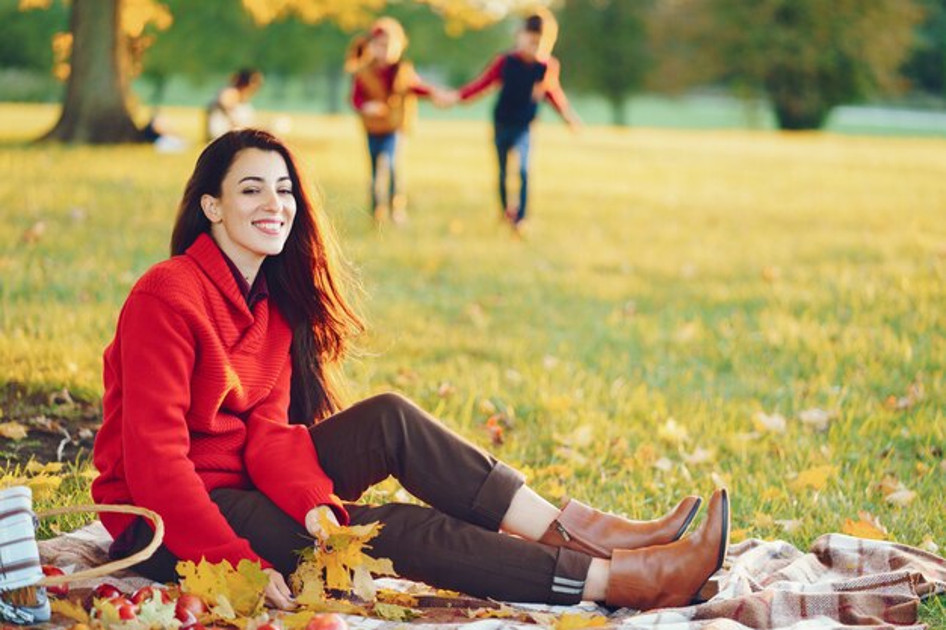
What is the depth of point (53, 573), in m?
3.098
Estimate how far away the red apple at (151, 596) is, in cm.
286.9
